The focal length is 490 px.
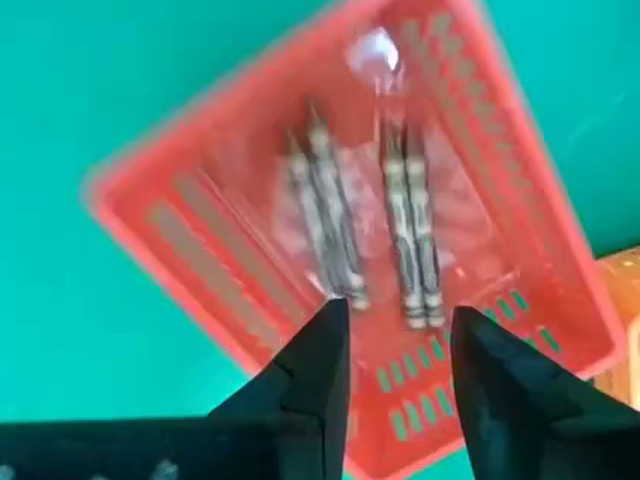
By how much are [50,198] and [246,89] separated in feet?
0.373

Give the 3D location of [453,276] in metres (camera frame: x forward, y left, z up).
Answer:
(0.219, -0.062, -0.017)

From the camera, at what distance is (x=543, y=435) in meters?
0.060

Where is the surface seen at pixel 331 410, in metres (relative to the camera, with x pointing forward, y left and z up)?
(0.074, -0.002, -0.026)

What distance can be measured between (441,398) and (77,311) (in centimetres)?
16.7

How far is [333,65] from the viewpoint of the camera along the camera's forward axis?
177mm

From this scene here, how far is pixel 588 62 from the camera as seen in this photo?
18.9cm

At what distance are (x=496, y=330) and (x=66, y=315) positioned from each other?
0.198m

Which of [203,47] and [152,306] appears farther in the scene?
[152,306]

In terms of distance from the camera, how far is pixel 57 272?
0.698ft

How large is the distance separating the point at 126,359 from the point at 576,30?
24.2cm

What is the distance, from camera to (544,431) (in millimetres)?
59

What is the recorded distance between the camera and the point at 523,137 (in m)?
0.149

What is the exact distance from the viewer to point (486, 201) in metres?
0.198

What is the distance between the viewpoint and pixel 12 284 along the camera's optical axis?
21.3 centimetres

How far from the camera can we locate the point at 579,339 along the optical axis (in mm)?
187

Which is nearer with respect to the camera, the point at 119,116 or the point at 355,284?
the point at 119,116

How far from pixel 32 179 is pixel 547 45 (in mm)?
209

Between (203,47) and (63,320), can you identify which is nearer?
(203,47)

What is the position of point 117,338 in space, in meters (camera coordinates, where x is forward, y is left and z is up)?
(0.229, 0.092, -0.045)

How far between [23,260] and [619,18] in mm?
261
